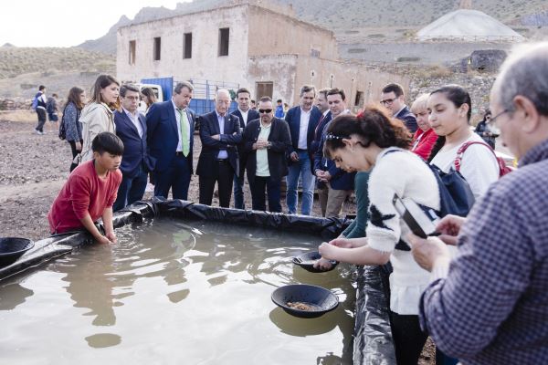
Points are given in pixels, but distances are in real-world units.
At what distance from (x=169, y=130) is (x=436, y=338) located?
480 centimetres

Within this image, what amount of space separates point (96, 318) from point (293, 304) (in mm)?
1276

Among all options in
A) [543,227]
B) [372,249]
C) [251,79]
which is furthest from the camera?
[251,79]

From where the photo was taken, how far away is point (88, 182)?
11.7 feet

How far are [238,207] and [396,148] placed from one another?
4.26m

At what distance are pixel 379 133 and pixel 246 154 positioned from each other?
382 cm

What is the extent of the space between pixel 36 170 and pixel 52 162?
0.95 m

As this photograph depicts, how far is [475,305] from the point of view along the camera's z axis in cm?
95

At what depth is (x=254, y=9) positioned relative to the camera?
1762 centimetres

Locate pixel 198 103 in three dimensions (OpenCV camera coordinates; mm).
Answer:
(-3004, -3150, 16828)

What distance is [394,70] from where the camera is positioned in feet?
101

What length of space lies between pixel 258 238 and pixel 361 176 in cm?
170

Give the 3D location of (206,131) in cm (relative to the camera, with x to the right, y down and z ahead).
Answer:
(-90, -68, 568)

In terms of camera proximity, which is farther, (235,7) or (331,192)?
(235,7)

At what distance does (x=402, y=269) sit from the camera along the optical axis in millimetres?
2088

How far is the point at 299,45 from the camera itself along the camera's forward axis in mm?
20703

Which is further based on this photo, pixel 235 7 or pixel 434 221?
pixel 235 7

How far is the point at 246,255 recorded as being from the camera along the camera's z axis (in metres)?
3.99

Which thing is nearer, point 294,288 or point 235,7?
point 294,288

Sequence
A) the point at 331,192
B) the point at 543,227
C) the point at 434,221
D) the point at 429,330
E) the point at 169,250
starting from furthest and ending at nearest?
the point at 331,192, the point at 169,250, the point at 434,221, the point at 429,330, the point at 543,227

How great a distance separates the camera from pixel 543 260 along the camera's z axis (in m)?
0.91

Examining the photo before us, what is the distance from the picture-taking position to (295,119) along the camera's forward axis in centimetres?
600

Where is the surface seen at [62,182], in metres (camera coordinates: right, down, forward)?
(-4.00, -0.01, 7.98)
